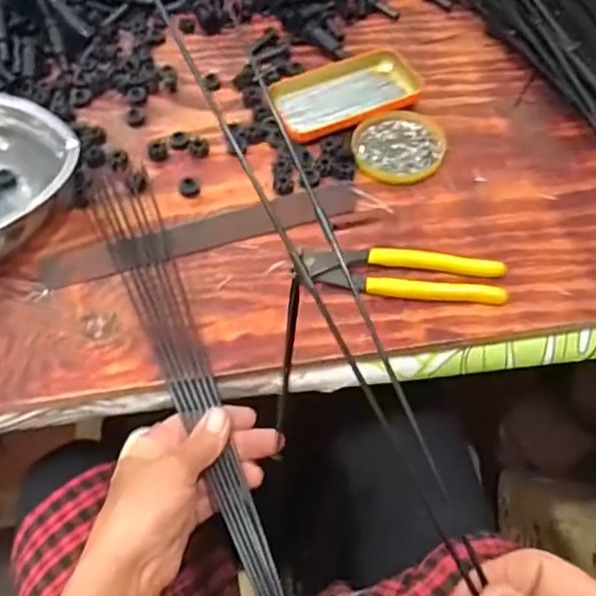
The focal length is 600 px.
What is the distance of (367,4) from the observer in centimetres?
69.8

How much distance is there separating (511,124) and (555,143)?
0.045 metres

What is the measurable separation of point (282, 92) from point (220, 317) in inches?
10.19

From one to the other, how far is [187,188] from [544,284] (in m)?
0.316

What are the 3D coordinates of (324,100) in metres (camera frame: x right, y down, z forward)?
(0.026, -0.197, 0.602)

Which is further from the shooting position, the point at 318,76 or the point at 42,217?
the point at 318,76

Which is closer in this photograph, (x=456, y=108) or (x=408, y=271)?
(x=408, y=271)

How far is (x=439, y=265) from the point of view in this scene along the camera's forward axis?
487 millimetres

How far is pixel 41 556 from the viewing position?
488mm

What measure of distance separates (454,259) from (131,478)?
29.2 centimetres

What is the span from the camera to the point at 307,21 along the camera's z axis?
0.664m

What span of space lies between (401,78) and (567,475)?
2.565 feet

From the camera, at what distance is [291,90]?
60.2cm

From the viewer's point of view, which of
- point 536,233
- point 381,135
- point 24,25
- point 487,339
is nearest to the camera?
point 487,339

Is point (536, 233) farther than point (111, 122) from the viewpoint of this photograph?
No

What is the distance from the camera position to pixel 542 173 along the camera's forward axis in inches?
21.53

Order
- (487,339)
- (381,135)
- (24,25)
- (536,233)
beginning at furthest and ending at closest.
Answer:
(24,25), (381,135), (536,233), (487,339)

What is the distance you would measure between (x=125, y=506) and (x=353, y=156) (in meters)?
0.358

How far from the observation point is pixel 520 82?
2.027 feet

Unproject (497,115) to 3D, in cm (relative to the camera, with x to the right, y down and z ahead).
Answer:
(19.5, -17.8, 59.0)

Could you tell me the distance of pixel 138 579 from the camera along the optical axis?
350 millimetres

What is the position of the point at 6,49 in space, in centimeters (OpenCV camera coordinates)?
(-31.0, -26.4, 64.4)

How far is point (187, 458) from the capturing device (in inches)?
15.56
